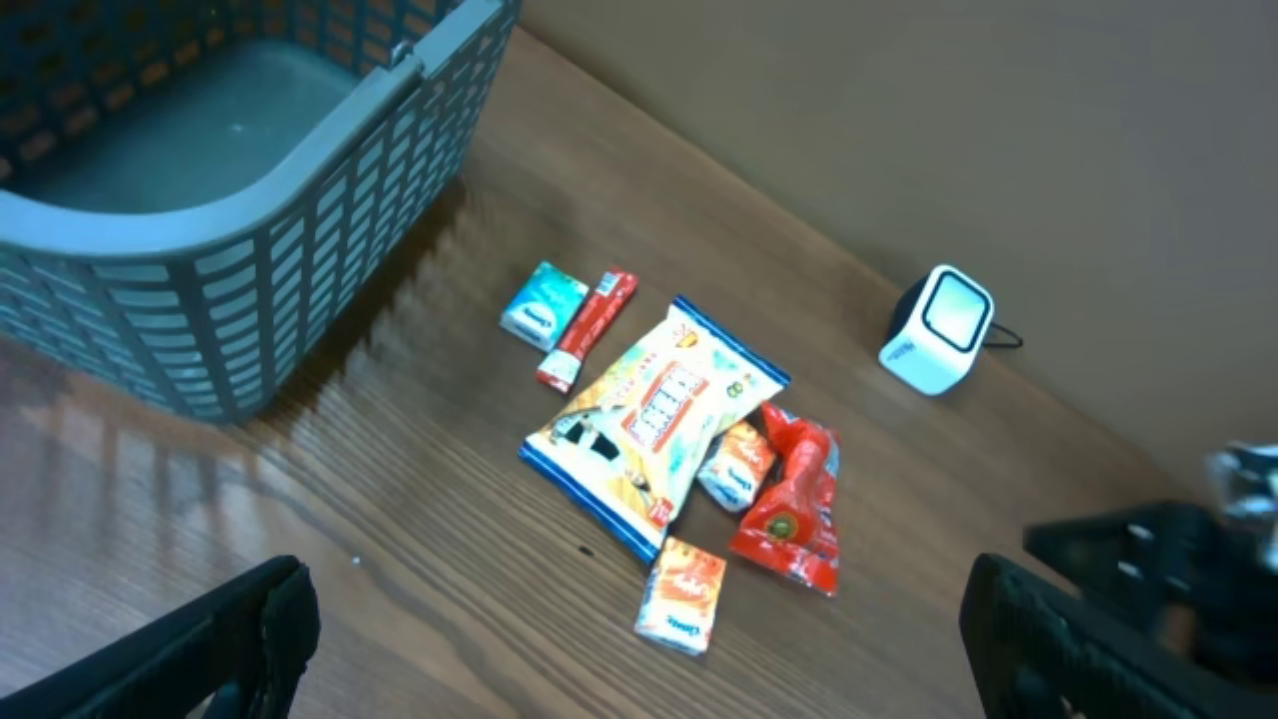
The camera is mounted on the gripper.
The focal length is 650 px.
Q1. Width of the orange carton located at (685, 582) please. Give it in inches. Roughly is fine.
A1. 2 inches

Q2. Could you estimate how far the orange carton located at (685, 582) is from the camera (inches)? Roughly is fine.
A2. 20 inches

